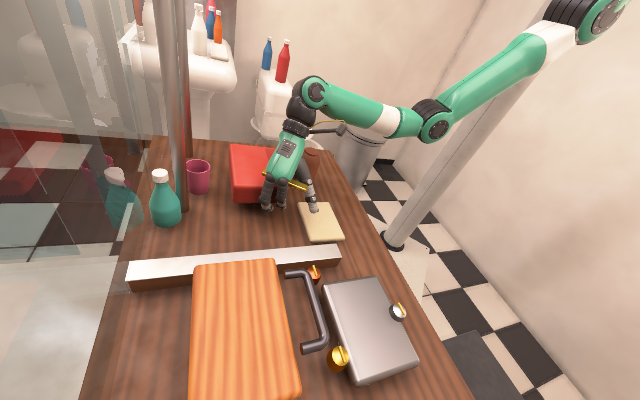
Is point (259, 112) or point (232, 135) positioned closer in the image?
point (259, 112)

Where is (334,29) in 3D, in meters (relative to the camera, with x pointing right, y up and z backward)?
(0.101, 1.191, -1.734)

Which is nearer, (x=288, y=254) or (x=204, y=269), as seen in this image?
(x=204, y=269)

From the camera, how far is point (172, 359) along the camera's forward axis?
1.227 ft

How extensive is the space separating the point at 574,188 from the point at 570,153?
0.208 m

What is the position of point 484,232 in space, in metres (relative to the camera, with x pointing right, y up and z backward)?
(1.273, -0.252, -1.921)

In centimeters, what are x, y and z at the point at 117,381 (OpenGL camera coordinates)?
(-27.7, -24.9, -34.0)

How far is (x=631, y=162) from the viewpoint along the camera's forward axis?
1251mm

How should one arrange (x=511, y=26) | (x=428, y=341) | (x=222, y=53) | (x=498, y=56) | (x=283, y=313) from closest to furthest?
(x=283, y=313) → (x=428, y=341) → (x=498, y=56) → (x=222, y=53) → (x=511, y=26)

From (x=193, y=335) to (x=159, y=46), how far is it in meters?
0.412

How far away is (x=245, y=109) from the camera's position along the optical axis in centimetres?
193.3

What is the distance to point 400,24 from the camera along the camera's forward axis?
184.1 centimetres

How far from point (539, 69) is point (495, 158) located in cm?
142.2

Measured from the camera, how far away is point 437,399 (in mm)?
437

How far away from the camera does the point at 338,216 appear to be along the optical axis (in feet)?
2.355

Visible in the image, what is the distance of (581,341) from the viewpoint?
1422 mm

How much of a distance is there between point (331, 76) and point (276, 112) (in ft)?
2.358

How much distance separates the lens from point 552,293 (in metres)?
1.541

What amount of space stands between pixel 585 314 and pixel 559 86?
1.343 metres

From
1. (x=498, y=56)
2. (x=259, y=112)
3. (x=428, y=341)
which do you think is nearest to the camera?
(x=428, y=341)

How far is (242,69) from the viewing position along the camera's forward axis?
1.734 meters

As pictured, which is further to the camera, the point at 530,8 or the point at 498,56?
the point at 530,8

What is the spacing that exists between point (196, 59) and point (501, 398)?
218.0 cm
